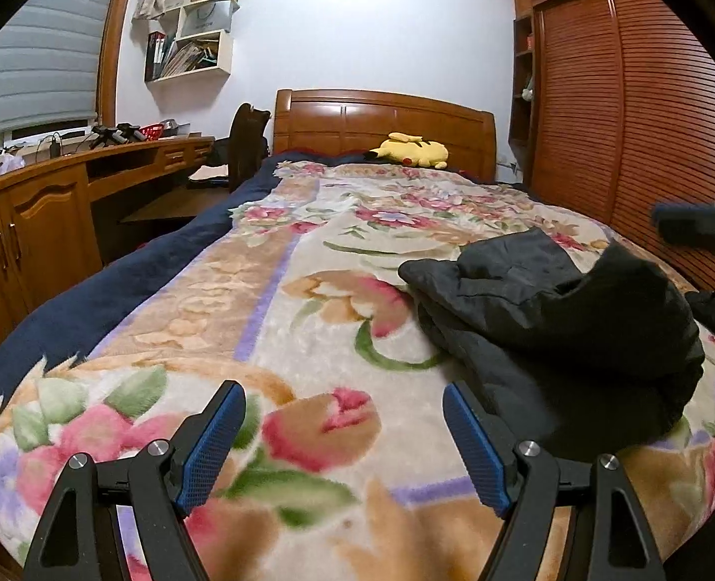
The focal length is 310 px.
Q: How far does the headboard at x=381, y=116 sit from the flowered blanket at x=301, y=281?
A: 161.5 centimeters
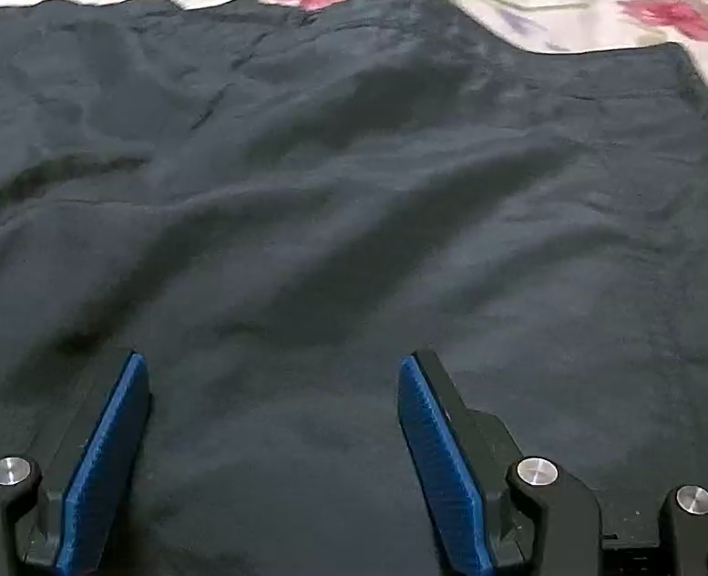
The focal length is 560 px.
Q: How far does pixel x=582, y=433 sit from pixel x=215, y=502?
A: 8.2 centimeters
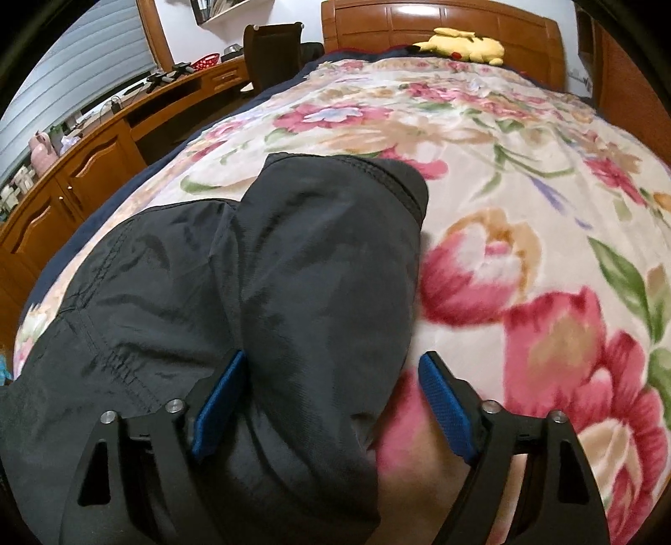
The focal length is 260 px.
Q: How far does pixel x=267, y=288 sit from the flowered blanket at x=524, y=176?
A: 24.5 centimeters
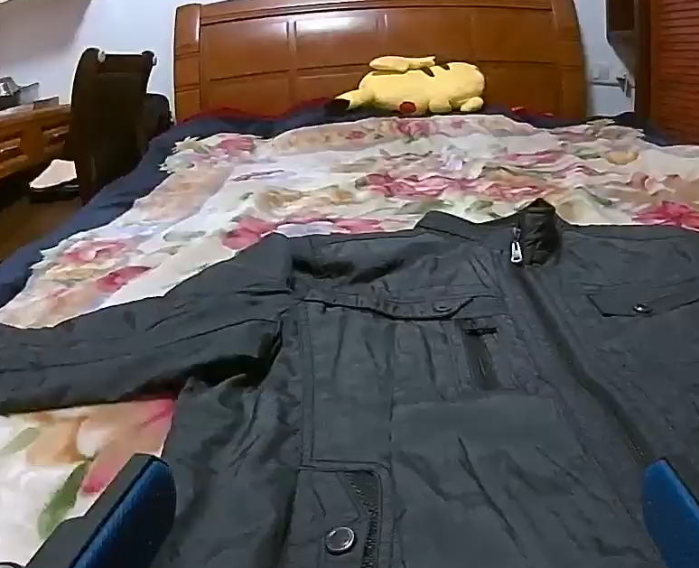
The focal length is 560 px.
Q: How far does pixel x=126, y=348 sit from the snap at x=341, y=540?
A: 25.0 centimeters
